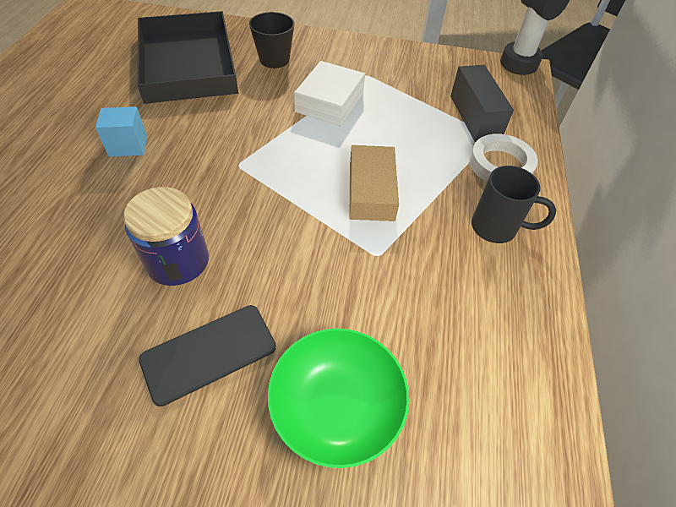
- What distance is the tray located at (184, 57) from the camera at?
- About 97.8 cm.
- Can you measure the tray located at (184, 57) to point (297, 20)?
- roughly 187.8 cm
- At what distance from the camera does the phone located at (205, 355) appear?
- About 58.0 cm from the camera.
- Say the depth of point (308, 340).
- Somewhere near 56.4 cm.
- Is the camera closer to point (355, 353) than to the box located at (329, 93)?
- Yep
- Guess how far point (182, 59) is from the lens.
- About 97.4 cm.
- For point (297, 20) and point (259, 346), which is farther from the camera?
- Point (297, 20) is further.
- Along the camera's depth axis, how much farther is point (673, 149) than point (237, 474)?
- The gap is 16.9 cm.
